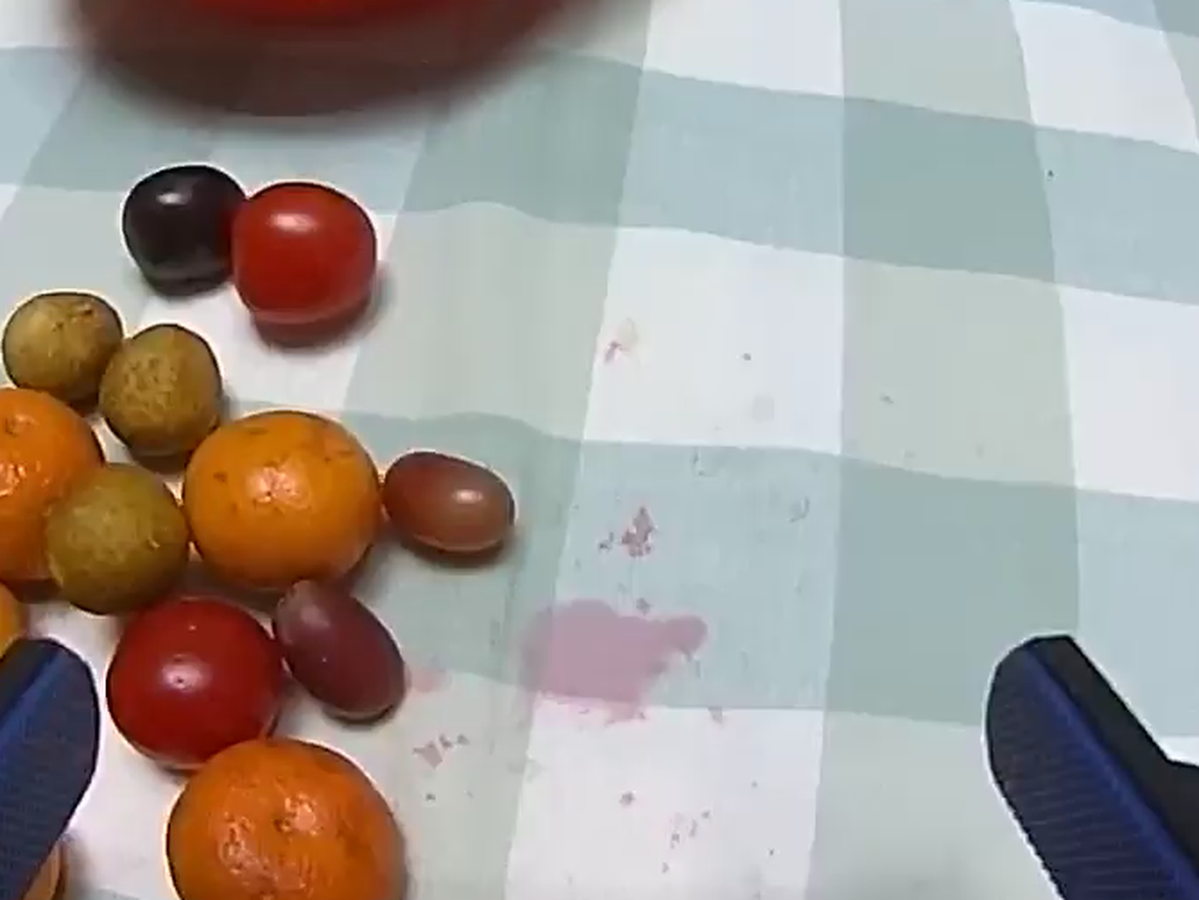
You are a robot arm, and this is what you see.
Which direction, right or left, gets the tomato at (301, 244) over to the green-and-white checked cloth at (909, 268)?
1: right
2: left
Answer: 1: right
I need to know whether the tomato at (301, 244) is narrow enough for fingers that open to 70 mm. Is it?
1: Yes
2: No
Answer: 1: Yes
